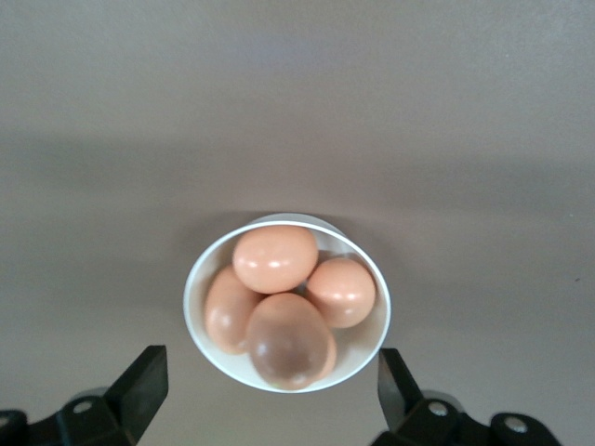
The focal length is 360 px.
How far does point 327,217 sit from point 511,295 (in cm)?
14.3

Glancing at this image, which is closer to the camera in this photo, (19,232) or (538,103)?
(538,103)

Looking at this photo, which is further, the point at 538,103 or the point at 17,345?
the point at 17,345

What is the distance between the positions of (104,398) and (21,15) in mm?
213

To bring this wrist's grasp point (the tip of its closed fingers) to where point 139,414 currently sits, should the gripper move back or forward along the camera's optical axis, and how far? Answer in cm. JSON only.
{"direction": "back", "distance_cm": 4.1}

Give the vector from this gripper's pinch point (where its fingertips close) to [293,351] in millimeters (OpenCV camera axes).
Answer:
(7, 6, 20)

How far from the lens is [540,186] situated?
22.3cm

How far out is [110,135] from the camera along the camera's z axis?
0.727 ft

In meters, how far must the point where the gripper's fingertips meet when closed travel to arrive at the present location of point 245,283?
0.05

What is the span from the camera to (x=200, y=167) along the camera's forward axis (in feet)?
0.74

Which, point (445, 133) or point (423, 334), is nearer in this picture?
point (445, 133)

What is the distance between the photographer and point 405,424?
0.324 feet

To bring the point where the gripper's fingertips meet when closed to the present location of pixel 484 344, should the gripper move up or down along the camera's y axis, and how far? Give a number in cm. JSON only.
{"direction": "down", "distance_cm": 3.0}

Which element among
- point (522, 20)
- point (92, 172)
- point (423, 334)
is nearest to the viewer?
point (522, 20)

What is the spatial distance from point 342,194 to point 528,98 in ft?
0.39

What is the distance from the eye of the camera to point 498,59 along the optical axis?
19.8 cm

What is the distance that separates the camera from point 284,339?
0.19m

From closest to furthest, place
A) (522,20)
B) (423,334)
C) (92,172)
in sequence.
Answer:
(522,20) < (92,172) < (423,334)

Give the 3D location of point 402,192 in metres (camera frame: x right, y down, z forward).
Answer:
(0.065, -0.020, 0.228)

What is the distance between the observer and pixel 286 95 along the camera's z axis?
8.25 inches

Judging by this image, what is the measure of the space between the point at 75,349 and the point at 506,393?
1.132 feet

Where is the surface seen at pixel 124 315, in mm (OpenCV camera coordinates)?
(-133, 69, 270)

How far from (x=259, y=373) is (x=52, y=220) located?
0.18 meters

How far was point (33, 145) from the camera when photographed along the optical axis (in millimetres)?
225

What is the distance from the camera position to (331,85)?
20.7 cm

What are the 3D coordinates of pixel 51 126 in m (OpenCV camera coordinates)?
(-0.154, -0.061, 0.221)

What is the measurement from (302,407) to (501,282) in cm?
18.4
